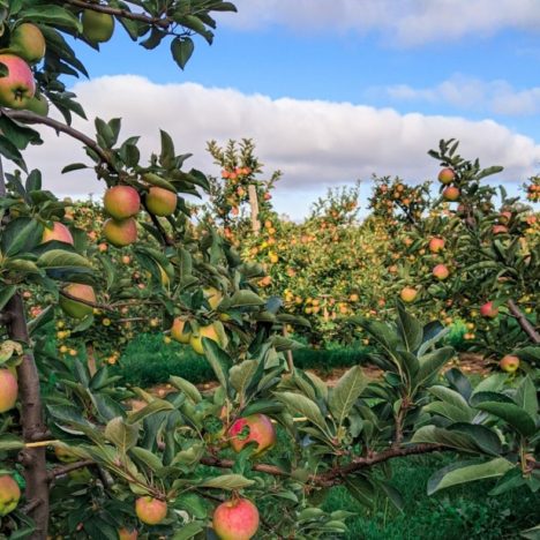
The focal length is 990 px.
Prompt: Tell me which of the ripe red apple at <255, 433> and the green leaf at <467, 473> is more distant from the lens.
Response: the ripe red apple

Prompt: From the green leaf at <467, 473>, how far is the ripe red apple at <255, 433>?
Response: 0.388 m

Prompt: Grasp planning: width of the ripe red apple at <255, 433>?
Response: 0.071 m

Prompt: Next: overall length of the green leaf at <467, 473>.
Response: 0.111 m

